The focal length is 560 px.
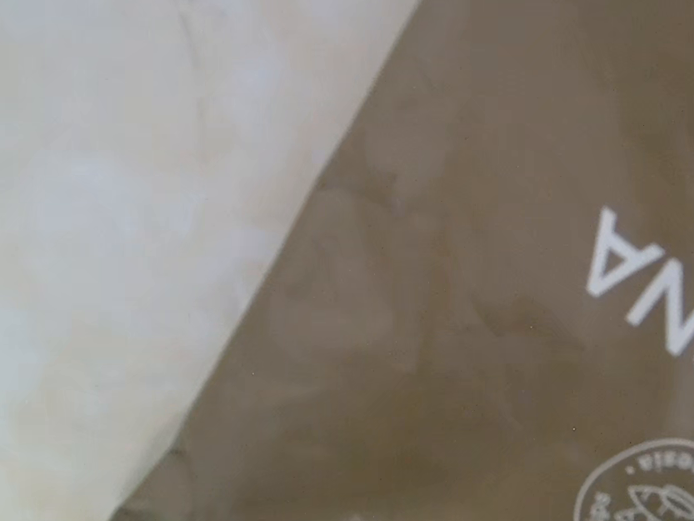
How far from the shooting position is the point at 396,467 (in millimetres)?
80

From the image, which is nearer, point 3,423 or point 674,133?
point 674,133

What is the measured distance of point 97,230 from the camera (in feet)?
0.289

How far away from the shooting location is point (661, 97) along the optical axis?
67 millimetres

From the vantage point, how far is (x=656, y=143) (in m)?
0.067

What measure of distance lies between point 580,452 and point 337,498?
3.6cm

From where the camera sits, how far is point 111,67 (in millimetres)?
84

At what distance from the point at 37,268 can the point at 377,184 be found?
0.164ft

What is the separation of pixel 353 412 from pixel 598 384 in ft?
0.115

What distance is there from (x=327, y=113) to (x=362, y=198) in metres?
0.012

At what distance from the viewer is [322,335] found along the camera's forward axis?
0.263ft

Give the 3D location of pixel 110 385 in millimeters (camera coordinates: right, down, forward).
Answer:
(-34, 18, 91)

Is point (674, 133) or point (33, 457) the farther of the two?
point (33, 457)

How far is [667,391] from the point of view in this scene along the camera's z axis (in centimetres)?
7.1

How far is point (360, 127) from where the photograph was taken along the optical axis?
0.253 ft

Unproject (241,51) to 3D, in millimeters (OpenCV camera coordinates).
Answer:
(-13, -25, 81)

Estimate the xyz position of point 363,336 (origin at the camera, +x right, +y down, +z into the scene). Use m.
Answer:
(0.003, 0.010, 0.079)

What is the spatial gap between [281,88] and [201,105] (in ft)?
0.036

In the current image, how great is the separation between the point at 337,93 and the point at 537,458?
5.5cm

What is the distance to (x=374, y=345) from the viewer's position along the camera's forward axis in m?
0.078
